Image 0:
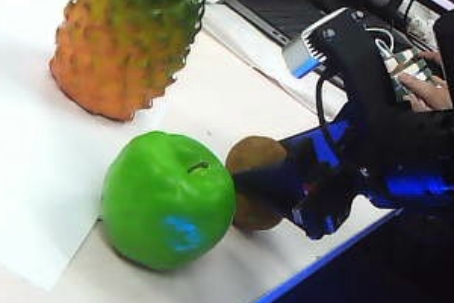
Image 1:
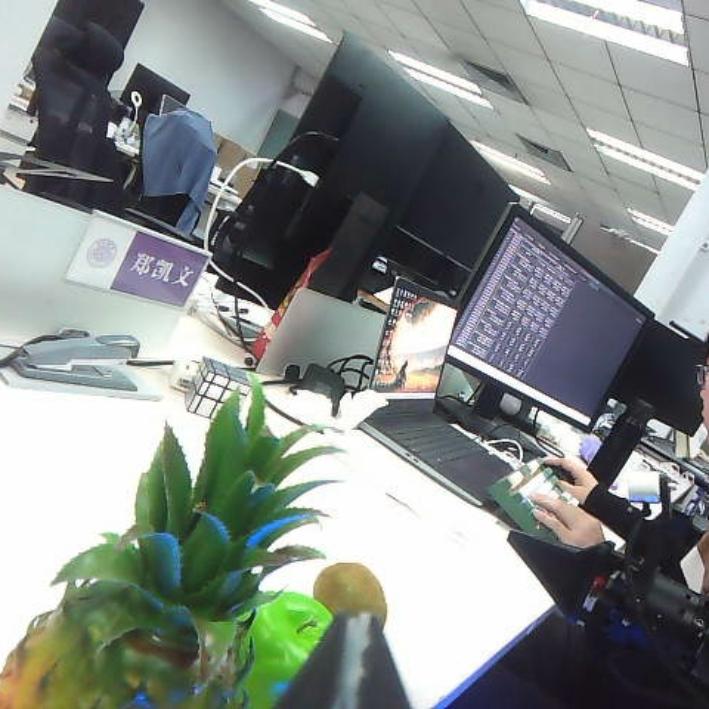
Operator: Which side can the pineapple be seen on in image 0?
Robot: left
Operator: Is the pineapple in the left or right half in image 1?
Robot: left
